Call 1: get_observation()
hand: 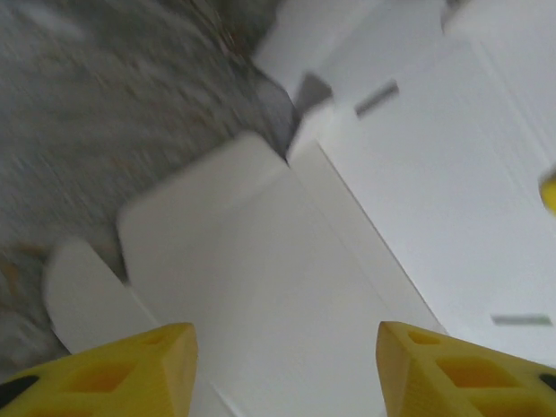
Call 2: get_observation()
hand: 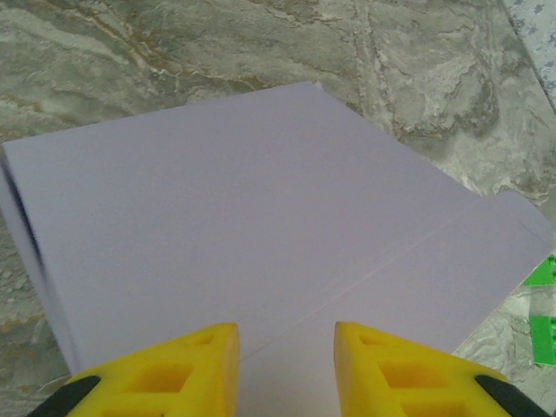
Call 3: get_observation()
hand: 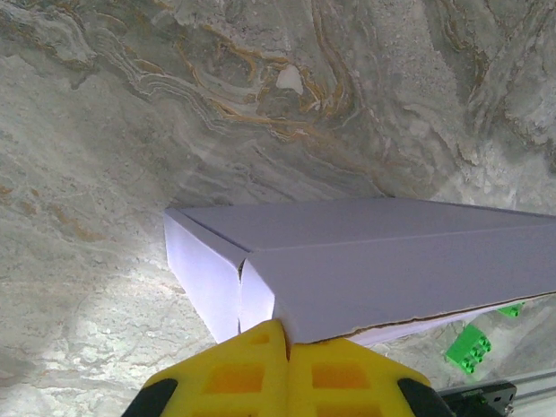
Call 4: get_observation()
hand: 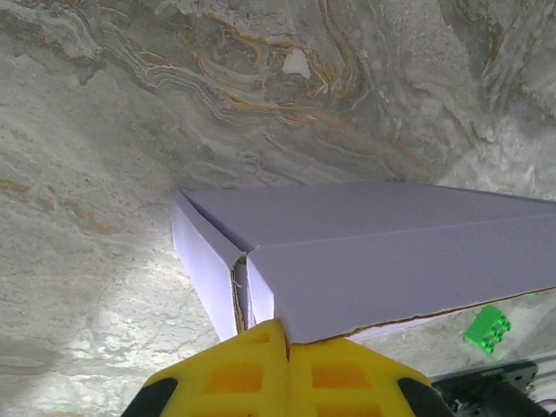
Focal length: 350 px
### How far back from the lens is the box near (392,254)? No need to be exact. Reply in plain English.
About 12 cm.

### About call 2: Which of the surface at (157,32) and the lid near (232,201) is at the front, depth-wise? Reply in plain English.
The lid near (232,201) is nearer the lens.

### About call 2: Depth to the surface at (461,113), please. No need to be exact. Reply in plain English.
41 cm, roughly.

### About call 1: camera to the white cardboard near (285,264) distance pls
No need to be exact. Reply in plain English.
Maybe 25 cm.

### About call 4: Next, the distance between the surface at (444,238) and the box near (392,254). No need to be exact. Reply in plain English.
About 3 cm apart.

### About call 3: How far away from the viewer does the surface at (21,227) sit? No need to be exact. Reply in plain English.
It's roughly 20 cm from the lens.

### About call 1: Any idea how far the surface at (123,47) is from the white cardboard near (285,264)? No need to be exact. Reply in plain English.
My estimate is 18 cm.

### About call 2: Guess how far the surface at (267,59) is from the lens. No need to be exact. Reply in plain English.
Approximately 29 cm.

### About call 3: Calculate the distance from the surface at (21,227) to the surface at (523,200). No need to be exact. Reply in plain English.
roughly 48 cm

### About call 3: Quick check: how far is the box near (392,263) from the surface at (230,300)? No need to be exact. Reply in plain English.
6 cm

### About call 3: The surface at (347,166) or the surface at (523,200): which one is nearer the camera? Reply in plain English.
The surface at (347,166) is the nearer one.

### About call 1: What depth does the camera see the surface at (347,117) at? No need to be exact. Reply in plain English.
26 cm from the camera.

